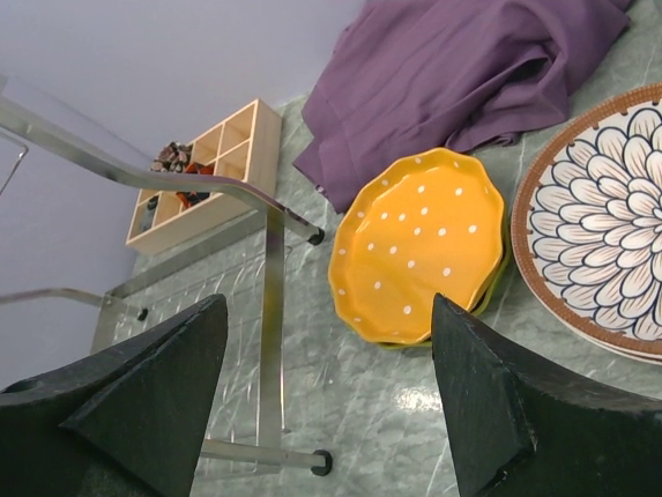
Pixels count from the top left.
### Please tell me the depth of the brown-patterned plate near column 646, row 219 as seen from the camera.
324 millimetres

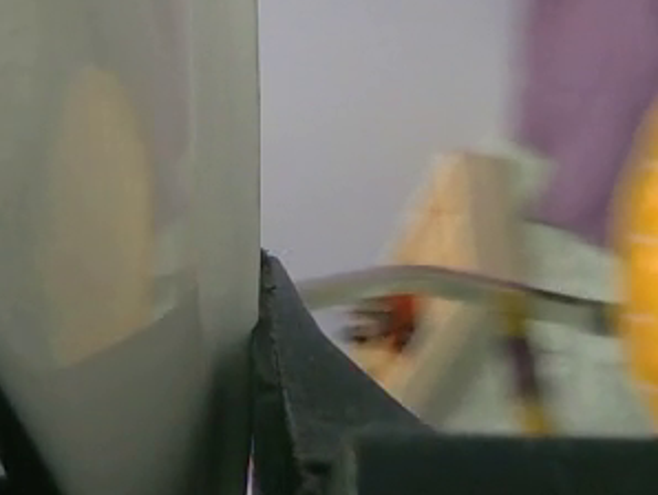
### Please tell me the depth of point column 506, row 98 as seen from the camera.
825 millimetres

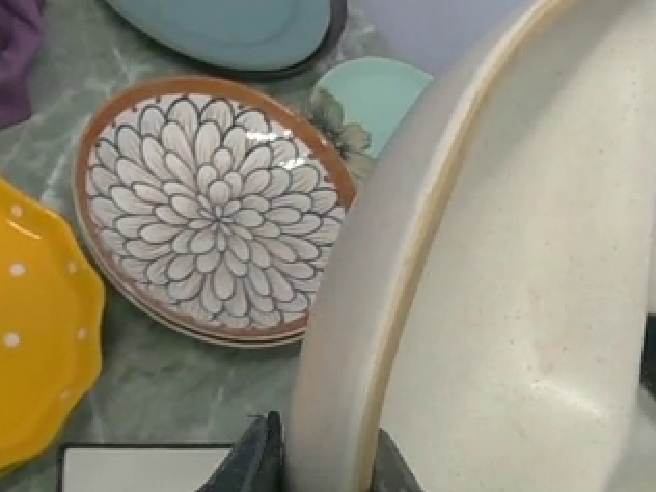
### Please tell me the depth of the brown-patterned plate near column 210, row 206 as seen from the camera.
585 millimetres

